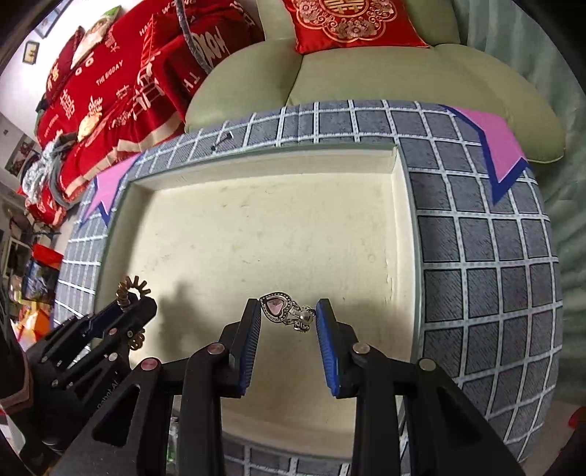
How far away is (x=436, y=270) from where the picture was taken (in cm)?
13.5

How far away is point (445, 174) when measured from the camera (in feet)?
0.50

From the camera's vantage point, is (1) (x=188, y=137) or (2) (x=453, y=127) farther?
(1) (x=188, y=137)

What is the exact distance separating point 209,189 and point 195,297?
103 mm

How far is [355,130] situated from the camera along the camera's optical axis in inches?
7.39

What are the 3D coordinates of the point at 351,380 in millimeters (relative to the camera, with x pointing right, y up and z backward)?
(22, -44, -65)

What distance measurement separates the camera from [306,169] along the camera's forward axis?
0.578 feet

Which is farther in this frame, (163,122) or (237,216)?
(163,122)

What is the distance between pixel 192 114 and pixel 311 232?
43.2cm

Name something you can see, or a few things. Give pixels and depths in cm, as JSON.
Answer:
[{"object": "heart pendant", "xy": [277, 308], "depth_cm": 12.4}]

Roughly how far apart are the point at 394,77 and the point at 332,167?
39.5 cm

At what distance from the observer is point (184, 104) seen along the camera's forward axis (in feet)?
1.75

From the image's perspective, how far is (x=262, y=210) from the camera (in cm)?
18.2

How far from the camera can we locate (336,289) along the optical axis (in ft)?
0.48

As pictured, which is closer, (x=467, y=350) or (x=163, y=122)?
(x=467, y=350)

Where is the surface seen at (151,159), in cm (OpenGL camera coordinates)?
(-20.2, 13.5, -27.2)

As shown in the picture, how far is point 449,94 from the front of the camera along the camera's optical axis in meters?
0.28

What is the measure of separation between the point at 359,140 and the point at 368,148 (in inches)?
1.99
